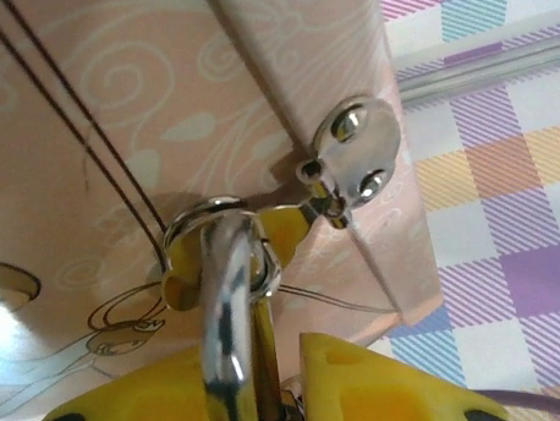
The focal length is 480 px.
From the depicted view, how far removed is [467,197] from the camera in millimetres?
746

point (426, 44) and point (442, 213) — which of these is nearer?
point (426, 44)

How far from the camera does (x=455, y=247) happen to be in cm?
72.9

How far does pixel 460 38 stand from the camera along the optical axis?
0.689 metres

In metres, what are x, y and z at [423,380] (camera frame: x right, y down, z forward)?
(0.021, 0.025, 0.074)

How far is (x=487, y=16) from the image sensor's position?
0.654m

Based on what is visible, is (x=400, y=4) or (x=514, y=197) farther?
(x=514, y=197)

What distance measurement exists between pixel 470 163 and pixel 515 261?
16.4 cm

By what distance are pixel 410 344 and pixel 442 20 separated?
459 millimetres

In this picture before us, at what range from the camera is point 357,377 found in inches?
2.94

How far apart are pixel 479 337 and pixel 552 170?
27.0cm

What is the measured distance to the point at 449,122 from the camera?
792 mm

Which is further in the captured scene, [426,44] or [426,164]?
[426,164]

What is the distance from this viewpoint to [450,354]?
68.6 centimetres

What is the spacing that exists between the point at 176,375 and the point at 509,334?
695mm

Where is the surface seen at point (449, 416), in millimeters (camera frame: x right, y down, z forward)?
(22, 27, 64)

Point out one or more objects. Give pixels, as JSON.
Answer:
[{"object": "padlock", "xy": [225, 301]}]

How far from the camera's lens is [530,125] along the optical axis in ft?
2.459
